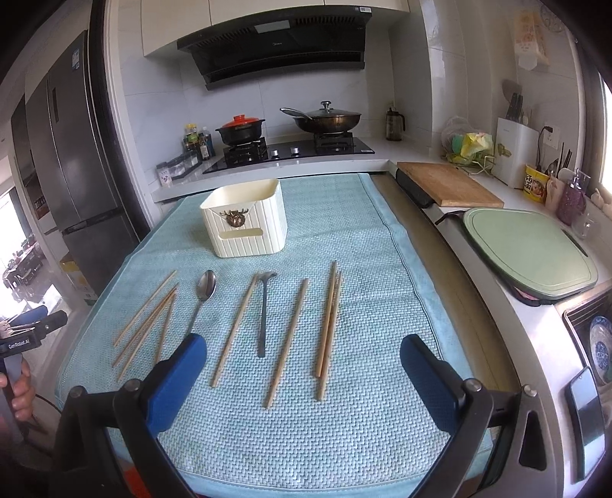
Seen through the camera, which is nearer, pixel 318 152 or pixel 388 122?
pixel 318 152

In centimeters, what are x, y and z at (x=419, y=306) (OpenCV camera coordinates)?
(19.0, 6.7, 34.6)

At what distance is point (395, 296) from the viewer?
371mm

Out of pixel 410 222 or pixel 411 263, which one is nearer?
pixel 411 263

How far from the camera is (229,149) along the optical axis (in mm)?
1028

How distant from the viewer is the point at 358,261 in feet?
1.48

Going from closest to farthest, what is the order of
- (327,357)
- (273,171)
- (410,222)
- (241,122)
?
1. (327,357)
2. (410,222)
3. (273,171)
4. (241,122)

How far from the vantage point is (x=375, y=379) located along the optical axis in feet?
0.88

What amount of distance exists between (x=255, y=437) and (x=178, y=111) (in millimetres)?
1539

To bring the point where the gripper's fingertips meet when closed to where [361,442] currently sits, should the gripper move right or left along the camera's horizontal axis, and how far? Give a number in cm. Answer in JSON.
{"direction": "right", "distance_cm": 6.6}

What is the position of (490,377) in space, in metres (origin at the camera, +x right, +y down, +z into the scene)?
(0.267, 0.159, 0.225)

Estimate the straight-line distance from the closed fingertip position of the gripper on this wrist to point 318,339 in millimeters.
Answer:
213

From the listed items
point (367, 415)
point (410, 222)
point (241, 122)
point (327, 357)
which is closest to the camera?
point (367, 415)

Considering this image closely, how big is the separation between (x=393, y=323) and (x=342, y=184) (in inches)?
22.42

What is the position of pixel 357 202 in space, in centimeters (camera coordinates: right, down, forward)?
(15.9, -18.0, 65.1)

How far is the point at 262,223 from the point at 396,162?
1.923 feet

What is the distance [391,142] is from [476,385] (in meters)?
1.31

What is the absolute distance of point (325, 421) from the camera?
0.763ft

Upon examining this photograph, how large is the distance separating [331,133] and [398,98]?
21.23 inches

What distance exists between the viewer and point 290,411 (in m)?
0.25

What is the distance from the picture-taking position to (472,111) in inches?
24.67

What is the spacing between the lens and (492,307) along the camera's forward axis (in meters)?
0.28

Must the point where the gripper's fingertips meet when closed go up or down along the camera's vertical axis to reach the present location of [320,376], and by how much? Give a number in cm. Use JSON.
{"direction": "down", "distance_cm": 10.7}

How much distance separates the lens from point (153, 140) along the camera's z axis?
86.8cm

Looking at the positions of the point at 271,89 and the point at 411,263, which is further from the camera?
the point at 271,89

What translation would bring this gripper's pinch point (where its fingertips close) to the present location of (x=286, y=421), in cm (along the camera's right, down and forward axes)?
(-2.0, 15.0, 10.8)

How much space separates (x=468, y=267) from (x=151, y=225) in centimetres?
118.1
